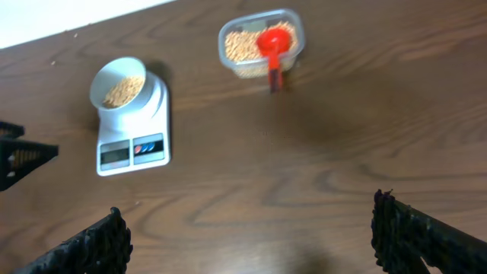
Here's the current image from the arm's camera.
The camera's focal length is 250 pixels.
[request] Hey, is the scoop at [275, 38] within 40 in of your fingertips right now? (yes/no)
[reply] Yes
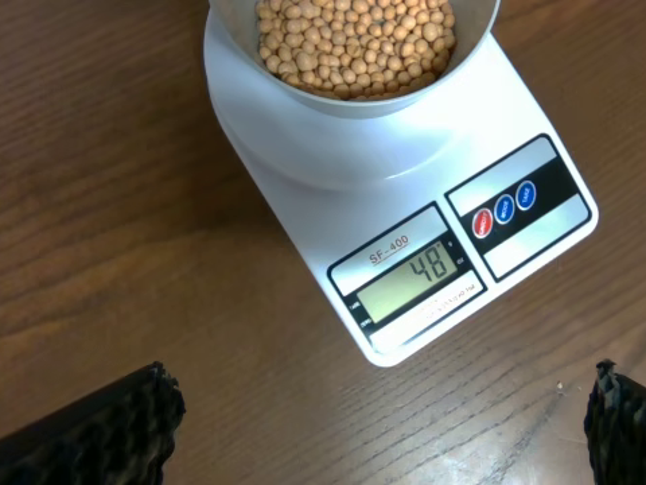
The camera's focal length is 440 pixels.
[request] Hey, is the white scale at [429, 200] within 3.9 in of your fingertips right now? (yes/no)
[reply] No
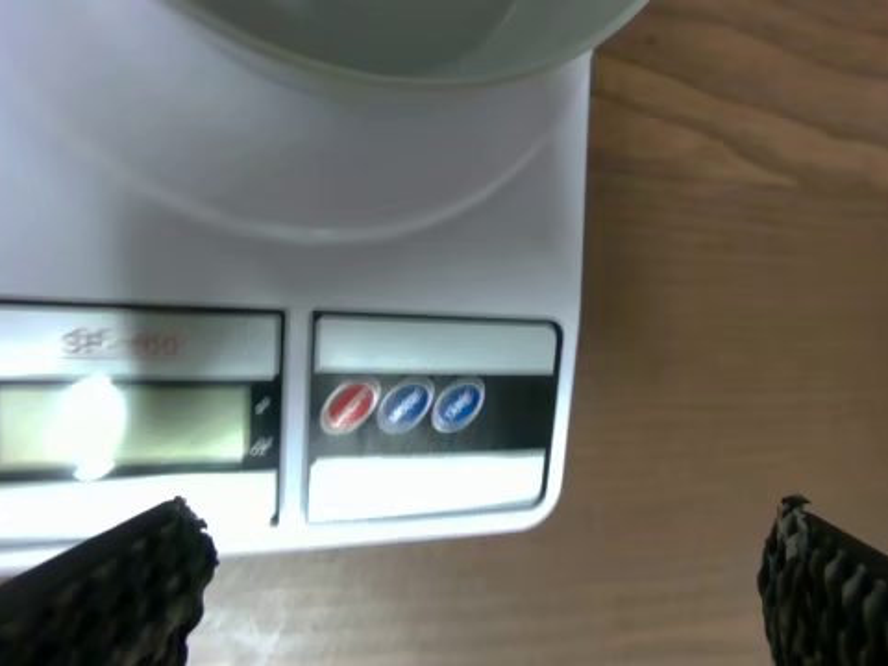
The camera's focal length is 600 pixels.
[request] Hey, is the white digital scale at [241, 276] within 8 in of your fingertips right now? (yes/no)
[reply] Yes
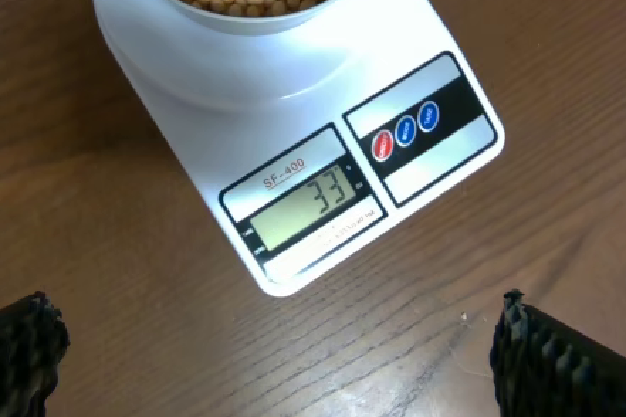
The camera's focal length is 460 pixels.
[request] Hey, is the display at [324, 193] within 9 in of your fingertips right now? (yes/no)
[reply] Yes
